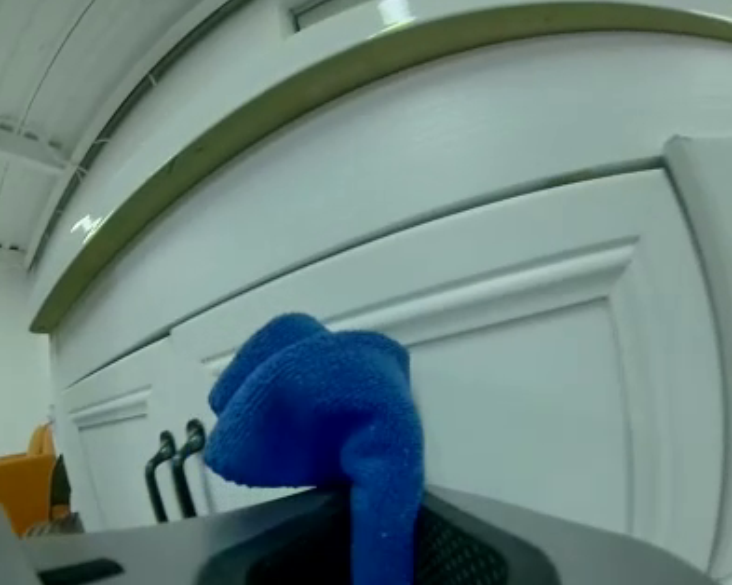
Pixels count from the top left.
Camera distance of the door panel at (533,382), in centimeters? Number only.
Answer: 9.9
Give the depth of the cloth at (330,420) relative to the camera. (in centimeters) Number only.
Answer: 8.1
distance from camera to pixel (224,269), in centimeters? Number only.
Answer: 16.1
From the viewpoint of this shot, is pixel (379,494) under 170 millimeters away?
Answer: yes
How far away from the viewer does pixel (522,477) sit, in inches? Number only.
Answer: 3.6
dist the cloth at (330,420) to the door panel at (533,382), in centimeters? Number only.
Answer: 8.2
